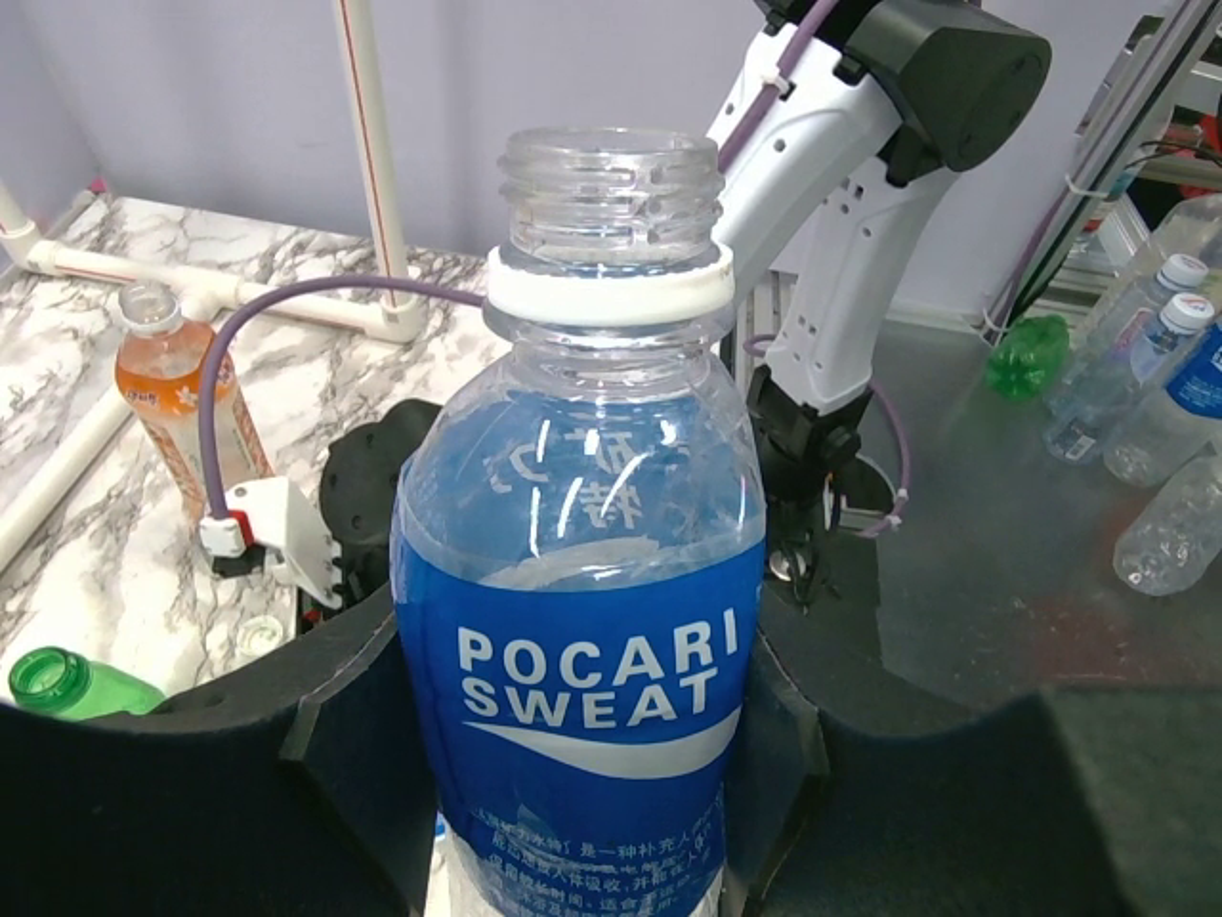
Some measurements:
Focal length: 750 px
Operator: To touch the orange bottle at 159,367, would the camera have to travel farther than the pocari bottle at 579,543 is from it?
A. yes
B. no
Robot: A.
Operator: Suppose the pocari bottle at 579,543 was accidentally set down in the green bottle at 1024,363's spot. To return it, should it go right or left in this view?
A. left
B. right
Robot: A.
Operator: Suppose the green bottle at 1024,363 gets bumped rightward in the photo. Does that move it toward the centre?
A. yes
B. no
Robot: B.
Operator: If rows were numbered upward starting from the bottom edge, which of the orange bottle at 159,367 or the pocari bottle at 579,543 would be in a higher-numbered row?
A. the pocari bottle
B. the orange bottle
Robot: B.
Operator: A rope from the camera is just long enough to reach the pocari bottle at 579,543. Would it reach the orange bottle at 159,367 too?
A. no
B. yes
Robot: A.
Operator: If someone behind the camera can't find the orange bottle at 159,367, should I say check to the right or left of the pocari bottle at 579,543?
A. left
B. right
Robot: A.
